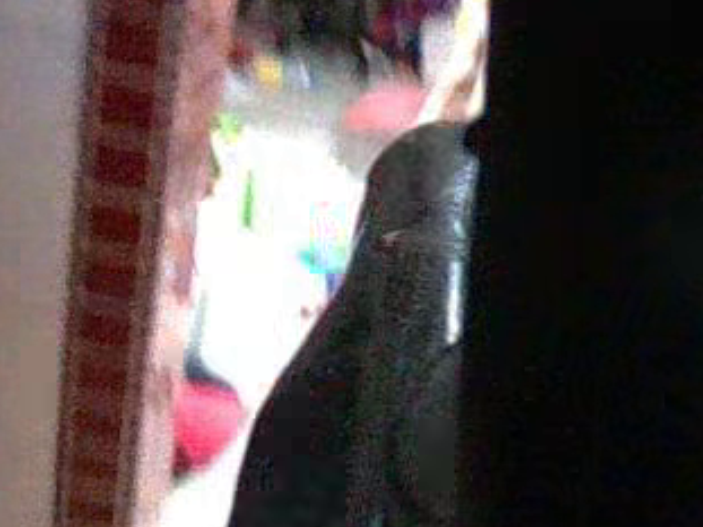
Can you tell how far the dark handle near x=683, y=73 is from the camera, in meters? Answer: That's 0.041 meters.
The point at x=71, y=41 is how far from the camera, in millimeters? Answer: Roughly 673 millimeters.
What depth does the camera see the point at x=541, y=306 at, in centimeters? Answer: 5.0 centimeters or so.
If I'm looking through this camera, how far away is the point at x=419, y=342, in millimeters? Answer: Estimated at 68 millimeters.
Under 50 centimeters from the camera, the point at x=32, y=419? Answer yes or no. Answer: No
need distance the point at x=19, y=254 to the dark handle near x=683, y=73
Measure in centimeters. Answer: About 77.4 centimeters apart.
